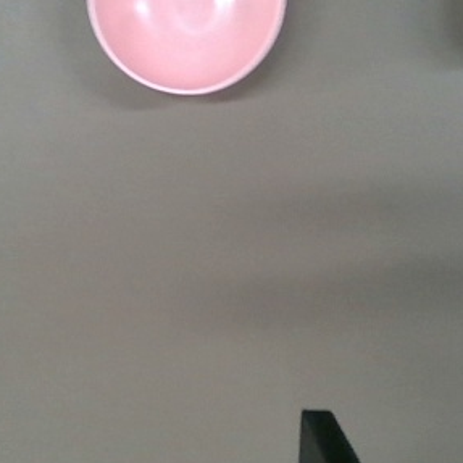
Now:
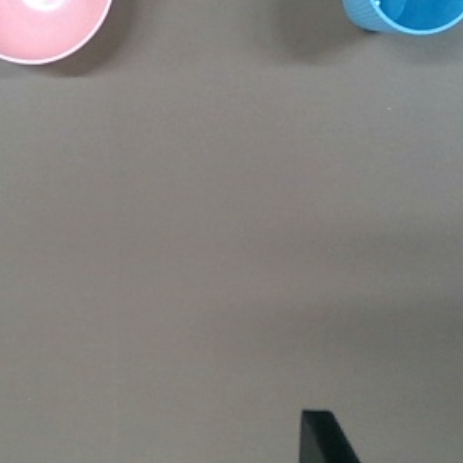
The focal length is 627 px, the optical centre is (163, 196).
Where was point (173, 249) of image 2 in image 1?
[346, 280]
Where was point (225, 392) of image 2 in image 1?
[409, 430]
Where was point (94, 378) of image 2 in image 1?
[265, 425]
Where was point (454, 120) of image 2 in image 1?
out of view
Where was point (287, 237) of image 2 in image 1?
out of view
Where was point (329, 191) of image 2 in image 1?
out of view
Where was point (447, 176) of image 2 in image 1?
out of view
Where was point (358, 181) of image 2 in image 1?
out of view
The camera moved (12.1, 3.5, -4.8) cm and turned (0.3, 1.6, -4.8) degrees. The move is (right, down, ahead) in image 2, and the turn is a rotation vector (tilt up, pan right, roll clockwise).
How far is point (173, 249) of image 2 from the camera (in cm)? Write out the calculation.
In image 1: (346, 280)
Lens distortion: small
With the camera's turn undone = (346, 280) rotated by (-0.3, -1.6, 4.8) degrees = (320, 297)
Parallax in x = 320 - 173 = 147 px
Pixels from centre = 320 - 163 = 157 px
Depth = (focal length × move right - pixels from centre × move ahead) / parallax = (627 × 12.1 - 157 × (-4.8)) / 147 = (7586.7 - (-753.6)) / 147 = 8340.3 / 147 = 56.7 cm
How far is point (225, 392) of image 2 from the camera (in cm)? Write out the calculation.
In image 1: (409, 430)
Lens distortion: small
With the camera's turn undone = (409, 430) rotated by (-0.3, -1.6, 4.8) degrees = (369, 450)
Parallax in x = 369 - 225 = 144 px
Pixels from centre = 369 - 163 = 206 px
Depth = (focal length × move right - pixels from centre × move ahead) / parallax = (627 × 12.1 - 206 × (-4.8)) / 144 = (7586.7 - (-988.8)) / 144 = 8575.5 / 144 = 59.6 cm
